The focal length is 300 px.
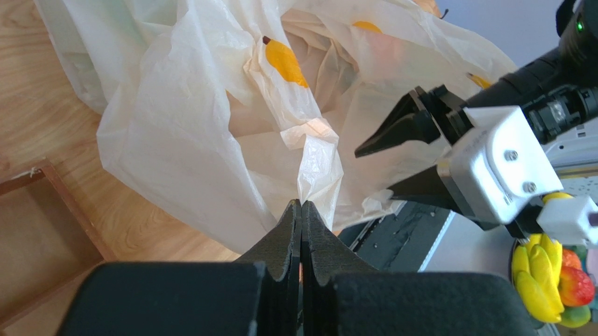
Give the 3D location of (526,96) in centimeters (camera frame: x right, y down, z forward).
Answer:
(15.2, -5.1, 20.5)

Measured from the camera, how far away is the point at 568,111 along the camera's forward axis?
199 mm

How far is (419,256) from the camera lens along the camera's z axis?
50.1 centimetres

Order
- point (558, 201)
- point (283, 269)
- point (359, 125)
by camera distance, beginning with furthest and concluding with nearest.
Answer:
point (359, 125)
point (558, 201)
point (283, 269)

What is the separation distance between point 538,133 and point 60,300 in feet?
1.255

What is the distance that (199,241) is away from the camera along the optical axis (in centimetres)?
31.4

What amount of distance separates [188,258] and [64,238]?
0.346 feet

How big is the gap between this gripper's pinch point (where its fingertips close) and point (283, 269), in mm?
78

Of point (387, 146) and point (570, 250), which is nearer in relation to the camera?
point (387, 146)

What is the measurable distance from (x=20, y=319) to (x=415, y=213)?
1.631 ft

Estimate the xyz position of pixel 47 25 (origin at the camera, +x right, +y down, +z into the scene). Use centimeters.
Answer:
(-21.8, -12.4, 25.6)

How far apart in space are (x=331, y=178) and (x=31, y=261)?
0.249m

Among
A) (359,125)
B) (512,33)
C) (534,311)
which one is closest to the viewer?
(359,125)

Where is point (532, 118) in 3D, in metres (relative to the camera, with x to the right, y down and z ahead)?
(0.154, -0.035, 0.201)

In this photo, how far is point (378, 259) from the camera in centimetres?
45.2

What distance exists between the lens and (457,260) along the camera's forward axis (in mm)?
564

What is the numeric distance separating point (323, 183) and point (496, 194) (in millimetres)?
87

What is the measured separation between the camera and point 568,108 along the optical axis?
0.199 meters

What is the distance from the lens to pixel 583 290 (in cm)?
60.6

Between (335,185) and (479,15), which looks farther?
(479,15)

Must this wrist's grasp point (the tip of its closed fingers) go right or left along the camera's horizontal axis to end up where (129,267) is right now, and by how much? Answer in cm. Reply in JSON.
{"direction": "left", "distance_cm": 1.8}

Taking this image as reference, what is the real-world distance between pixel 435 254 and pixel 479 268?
0.494 ft

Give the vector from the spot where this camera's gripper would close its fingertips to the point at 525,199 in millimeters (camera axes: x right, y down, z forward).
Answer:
(112, -5, 1)

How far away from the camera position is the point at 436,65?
12.26 inches

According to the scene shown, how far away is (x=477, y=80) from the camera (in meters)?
0.282

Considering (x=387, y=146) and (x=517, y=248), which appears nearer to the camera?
(x=387, y=146)

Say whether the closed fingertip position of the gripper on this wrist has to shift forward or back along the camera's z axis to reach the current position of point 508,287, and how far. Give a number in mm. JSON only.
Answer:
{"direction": "back", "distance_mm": 116}
